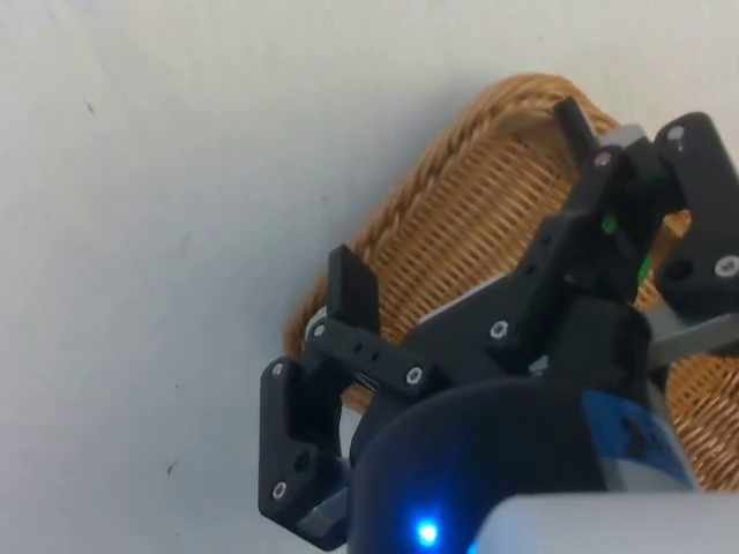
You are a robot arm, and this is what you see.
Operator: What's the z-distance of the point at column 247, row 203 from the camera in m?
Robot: 0.380m
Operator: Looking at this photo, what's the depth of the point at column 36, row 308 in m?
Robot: 0.408m
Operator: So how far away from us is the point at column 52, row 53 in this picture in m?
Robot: 0.334m
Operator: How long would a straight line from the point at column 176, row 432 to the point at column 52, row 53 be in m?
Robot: 0.244m
